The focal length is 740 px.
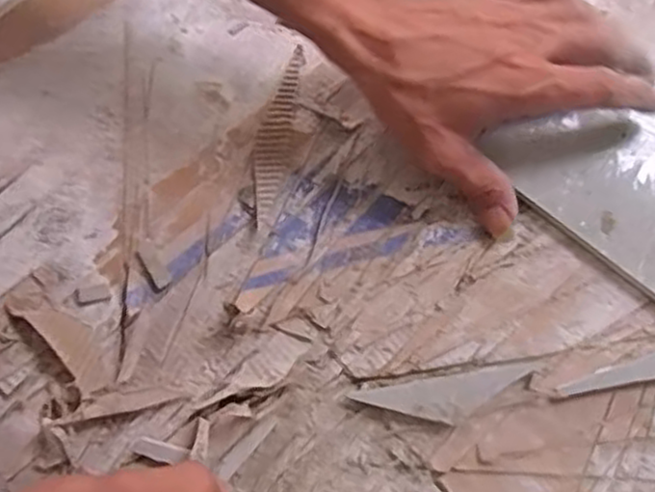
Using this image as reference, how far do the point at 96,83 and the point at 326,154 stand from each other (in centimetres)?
14.9

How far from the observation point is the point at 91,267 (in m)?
0.424

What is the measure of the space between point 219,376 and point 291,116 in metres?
0.162

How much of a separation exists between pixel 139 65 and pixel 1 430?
22.8 cm

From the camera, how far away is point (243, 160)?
44.4cm

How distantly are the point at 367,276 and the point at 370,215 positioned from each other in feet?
0.123

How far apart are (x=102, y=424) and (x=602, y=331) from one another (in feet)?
0.926

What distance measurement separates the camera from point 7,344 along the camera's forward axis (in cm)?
41.0

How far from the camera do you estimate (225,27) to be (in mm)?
473

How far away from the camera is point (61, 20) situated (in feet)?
1.541

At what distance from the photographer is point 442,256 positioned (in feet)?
1.417

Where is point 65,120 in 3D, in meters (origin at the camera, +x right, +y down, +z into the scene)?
(-0.159, -0.076, 0.449)

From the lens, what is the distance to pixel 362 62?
1.260 feet

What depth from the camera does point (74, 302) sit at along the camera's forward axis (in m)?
0.418

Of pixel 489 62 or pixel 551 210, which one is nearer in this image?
pixel 489 62

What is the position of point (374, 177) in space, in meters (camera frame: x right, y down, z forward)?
(0.028, -0.041, 0.446)

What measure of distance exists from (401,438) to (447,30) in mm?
218

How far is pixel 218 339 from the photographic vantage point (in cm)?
41.6

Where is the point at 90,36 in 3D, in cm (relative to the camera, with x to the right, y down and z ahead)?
(-14.9, -13.2, 46.6)

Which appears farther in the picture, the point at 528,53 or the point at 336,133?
the point at 336,133

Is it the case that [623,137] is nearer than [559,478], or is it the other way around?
[559,478]
